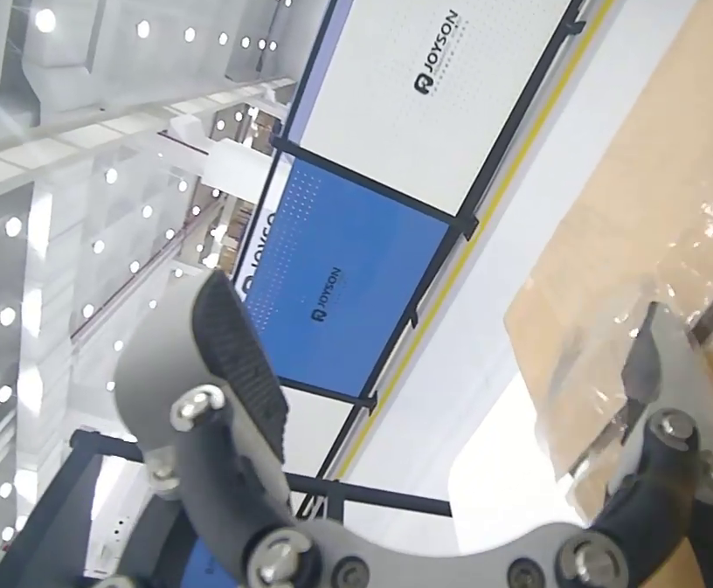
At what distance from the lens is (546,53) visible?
198.2 centimetres

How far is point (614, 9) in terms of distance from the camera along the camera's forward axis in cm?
167.7

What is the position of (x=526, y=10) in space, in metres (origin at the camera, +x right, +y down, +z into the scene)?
(0.817, -1.411, 1.885)

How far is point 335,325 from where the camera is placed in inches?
103.99

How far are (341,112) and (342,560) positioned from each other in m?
2.284

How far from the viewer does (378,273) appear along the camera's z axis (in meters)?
2.533

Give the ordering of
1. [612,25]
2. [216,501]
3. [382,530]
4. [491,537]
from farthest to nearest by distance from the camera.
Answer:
[382,530] > [612,25] > [491,537] > [216,501]

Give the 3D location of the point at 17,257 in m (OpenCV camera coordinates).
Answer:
(-3.779, -0.412, 5.246)

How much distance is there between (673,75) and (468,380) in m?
1.777

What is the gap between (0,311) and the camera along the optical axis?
513.6 cm

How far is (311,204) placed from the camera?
91.63 inches

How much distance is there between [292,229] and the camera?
2.368m

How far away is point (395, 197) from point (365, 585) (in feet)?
7.790

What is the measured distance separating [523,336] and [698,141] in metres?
0.109

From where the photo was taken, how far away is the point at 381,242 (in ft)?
8.049

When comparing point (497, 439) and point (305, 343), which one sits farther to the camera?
point (305, 343)

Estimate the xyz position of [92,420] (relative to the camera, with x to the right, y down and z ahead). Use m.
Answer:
(-3.404, 1.642, 6.018)

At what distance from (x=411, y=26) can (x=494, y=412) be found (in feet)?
6.686

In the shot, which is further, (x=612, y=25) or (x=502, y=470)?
(x=612, y=25)

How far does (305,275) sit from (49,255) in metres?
4.234

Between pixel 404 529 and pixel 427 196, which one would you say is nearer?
pixel 404 529

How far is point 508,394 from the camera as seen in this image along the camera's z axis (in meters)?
0.476

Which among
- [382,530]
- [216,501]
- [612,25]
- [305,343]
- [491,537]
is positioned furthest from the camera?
[305,343]
